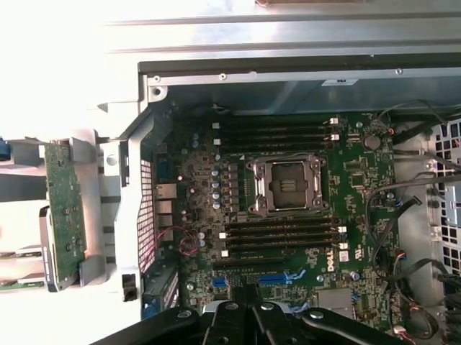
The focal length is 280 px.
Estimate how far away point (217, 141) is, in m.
0.344
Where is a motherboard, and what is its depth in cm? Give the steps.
Pixel: (272, 190)
Edge pixels: (160, 222), (364, 222)
Size in the image = 364 − 160 = 204 px
Physical size ≈ 25.7 cm
Distance = focal length × physical size / size in the image = 280 × 25.7 / 204 = 35.3 cm
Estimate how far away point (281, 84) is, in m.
0.256
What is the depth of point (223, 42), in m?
0.387
